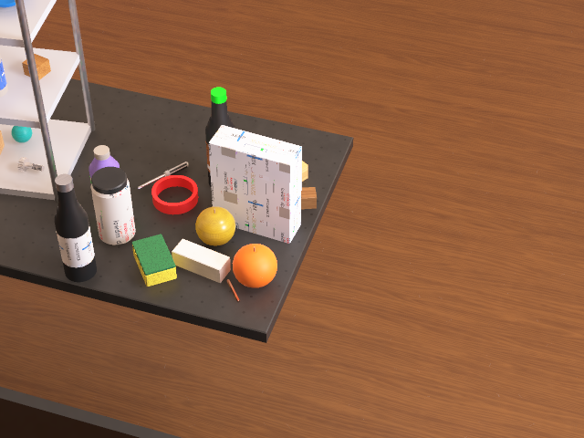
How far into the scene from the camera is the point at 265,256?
77.97 inches

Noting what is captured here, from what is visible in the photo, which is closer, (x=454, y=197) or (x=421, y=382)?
(x=421, y=382)

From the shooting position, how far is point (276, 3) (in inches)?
167.06

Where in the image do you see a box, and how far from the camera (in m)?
(257,182), 2.026 m

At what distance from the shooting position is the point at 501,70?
3.93 m

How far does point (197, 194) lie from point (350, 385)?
0.94 metres

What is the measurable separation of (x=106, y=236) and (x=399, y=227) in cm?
143.6

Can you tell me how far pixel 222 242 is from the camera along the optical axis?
6.797ft

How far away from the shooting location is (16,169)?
2.23 m

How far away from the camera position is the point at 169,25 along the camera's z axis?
4131 millimetres

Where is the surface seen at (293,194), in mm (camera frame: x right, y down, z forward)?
(3, -45, 2037)

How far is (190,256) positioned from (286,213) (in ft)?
0.66

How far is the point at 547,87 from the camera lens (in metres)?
3.86

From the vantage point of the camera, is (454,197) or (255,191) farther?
(454,197)

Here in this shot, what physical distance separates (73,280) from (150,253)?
0.498 feet

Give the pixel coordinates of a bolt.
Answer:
[26, 164]

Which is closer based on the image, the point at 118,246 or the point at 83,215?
the point at 83,215

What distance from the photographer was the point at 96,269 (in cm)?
204.8

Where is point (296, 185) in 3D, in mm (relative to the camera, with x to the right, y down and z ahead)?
(8, -62, 2037)
